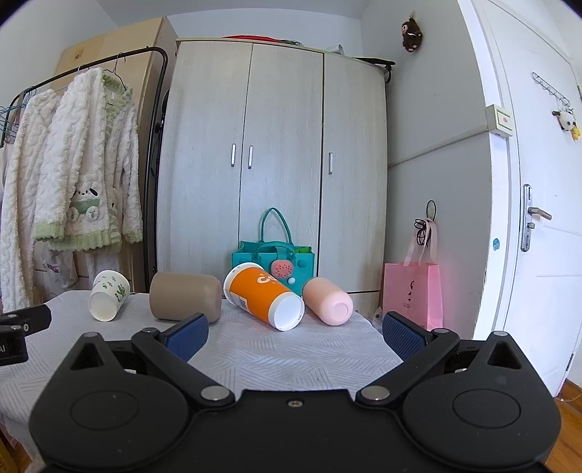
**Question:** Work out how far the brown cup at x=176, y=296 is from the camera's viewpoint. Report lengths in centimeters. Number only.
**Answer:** 37.0

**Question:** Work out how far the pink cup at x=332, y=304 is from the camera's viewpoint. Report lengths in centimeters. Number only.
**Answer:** 41.5

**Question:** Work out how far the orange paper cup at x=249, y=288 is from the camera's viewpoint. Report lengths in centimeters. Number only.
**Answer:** 42.8

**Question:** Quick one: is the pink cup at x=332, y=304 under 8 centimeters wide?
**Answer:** yep

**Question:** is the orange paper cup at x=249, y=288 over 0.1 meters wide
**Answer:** nope

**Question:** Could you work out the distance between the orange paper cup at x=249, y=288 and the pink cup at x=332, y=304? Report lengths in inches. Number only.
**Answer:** 5.3

